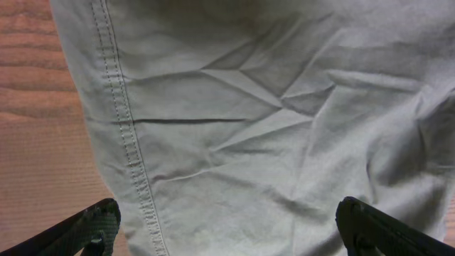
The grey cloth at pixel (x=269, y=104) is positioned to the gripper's right.
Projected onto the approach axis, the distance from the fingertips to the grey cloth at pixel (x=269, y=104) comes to 10.7 cm.
